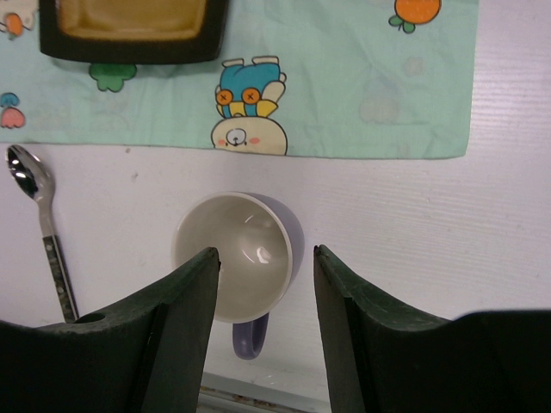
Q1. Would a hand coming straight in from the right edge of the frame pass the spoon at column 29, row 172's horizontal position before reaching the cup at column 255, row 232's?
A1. No.

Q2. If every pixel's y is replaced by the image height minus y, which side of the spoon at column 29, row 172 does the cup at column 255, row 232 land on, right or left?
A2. Right.

